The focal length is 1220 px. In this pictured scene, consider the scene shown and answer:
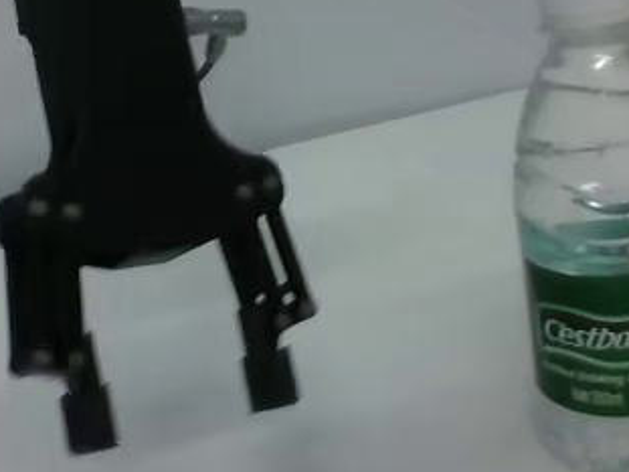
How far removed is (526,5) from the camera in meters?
0.850

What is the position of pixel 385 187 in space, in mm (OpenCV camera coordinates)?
(42, -29, 729)

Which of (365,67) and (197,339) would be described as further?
(365,67)

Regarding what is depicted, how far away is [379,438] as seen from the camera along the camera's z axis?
1.588ft

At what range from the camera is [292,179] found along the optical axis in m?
0.768

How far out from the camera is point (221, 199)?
35.1 cm

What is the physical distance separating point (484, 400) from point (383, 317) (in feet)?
0.303

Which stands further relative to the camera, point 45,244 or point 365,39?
point 365,39

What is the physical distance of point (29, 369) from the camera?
0.355 meters

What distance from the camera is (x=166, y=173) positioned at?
0.345m

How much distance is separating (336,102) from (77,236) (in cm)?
52.3

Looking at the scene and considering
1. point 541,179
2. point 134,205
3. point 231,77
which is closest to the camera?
point 134,205

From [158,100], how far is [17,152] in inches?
18.99

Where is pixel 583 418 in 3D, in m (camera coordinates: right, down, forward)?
(0.093, 0.063, 0.430)

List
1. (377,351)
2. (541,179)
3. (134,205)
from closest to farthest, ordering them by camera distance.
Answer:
(134,205), (541,179), (377,351)

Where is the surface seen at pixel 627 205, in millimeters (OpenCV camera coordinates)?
(100, -10, 397)

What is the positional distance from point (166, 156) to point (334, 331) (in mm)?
241

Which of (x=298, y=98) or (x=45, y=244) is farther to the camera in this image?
(x=298, y=98)

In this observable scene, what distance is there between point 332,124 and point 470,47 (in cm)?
11.0

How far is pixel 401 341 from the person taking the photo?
55.3 cm

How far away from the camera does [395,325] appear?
1.862 feet

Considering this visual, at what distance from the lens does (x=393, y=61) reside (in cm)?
84.4

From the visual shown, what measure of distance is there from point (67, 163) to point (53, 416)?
0.227 meters
